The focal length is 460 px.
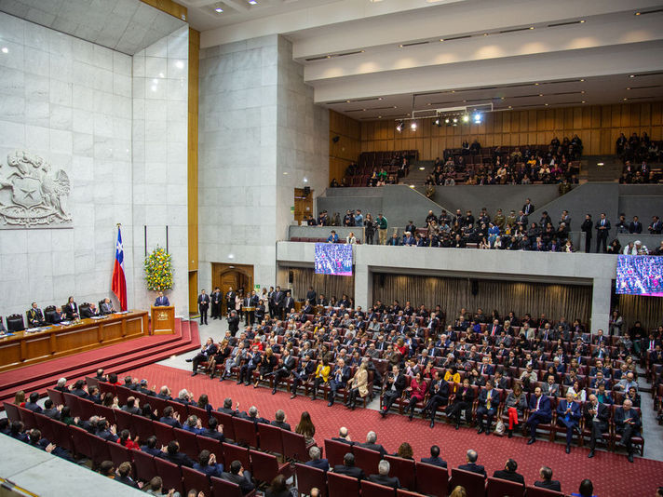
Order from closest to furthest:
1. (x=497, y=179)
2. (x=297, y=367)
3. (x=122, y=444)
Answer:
1. (x=122, y=444)
2. (x=297, y=367)
3. (x=497, y=179)

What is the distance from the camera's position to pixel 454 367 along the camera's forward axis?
421 inches

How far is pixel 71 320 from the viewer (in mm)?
13274

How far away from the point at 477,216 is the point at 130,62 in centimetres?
1540

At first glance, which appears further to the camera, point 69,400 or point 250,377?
point 250,377

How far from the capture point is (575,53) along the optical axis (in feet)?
57.2

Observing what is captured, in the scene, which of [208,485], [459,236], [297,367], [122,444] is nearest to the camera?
[208,485]

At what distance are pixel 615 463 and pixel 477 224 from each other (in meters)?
11.2

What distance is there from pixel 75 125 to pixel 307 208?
10.0 meters

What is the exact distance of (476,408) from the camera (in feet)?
31.1

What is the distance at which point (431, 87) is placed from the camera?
19.8 m

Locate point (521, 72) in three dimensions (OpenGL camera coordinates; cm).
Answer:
(759, 703, -1827)

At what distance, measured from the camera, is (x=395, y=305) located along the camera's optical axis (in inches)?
644

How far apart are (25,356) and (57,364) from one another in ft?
2.42

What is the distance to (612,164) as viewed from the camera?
71.2 ft

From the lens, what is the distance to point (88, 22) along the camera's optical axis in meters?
14.9

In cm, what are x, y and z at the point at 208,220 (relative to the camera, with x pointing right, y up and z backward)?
(-545, 125, -2011)

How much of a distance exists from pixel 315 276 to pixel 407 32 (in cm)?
1030

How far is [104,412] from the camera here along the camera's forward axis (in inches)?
308

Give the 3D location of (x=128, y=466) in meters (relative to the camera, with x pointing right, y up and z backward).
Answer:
(-2.30, -2.47, -5.14)

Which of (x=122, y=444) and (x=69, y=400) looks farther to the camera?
(x=69, y=400)

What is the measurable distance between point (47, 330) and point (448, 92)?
1795cm

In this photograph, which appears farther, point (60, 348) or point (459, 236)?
point (459, 236)
